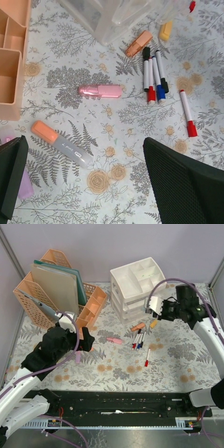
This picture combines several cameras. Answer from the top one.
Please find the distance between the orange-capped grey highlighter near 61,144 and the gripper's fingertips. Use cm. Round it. 20 cm.
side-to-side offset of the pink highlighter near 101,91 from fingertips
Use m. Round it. Right 0.03 m.
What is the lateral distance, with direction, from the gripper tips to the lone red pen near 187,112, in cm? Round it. Right 22 cm.
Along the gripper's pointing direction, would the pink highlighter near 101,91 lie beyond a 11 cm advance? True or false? True.
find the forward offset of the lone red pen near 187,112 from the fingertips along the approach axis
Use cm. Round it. 20 cm.
